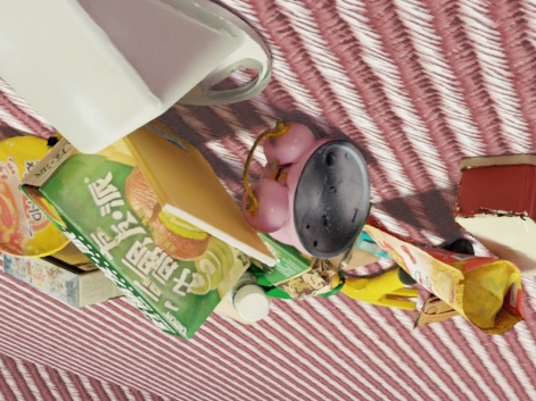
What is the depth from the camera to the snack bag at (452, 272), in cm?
111.3
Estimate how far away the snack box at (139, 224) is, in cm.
108.8
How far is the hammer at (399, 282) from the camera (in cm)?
135.2
